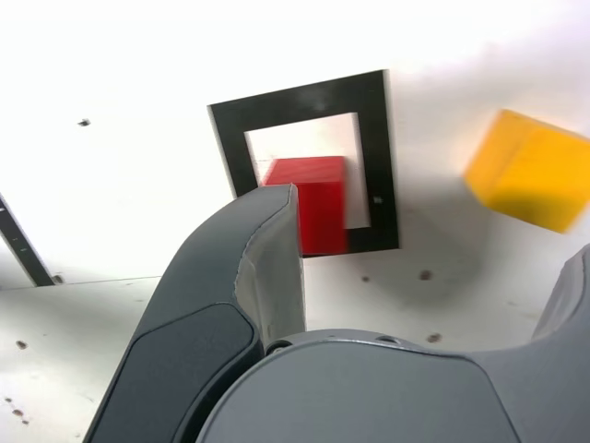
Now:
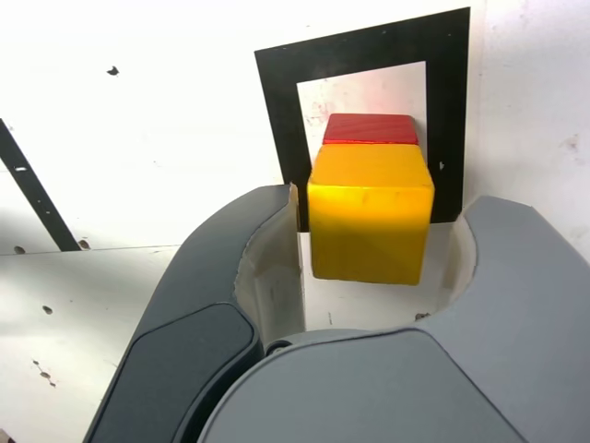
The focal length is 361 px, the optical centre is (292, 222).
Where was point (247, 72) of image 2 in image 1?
[203, 123]
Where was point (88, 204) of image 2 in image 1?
[63, 241]
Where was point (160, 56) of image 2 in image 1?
[126, 110]
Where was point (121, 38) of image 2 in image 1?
[91, 95]
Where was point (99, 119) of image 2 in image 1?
[71, 164]
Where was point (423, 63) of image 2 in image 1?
[354, 113]
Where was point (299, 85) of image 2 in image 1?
[247, 133]
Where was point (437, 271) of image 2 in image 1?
[385, 294]
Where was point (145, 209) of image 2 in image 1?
[115, 244]
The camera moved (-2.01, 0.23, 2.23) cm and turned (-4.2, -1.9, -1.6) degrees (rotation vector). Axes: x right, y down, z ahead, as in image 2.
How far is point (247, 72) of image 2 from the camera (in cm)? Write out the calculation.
Match in image 1: (203, 123)
Lens distortion: small
Corrected for the turn = (203, 123) rotated by (4.2, 1.9, 1.6) degrees = (217, 92)
Shift in x = 217 - 247 = -30 px
Pixels from centre = 217 - 292 = -75 px
Depth = (focal length * move right - pixels from centre * move ahead) / shift = (361 * (-2.01) - (-75) * 2.23) / (-30) = (-725.61 - (-167.25)) / (-30) = -558.36 / (-30) = 18.6 cm
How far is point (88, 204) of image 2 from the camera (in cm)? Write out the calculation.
Match in image 1: (63, 241)
Lens distortion: small
Corrected for the turn = (63, 241) rotated by (4.2, 1.9, 1.6) degrees = (79, 208)
Shift in x = 79 - 88 = -9 px, too small to triangulate
Depth ~ 24.7 cm
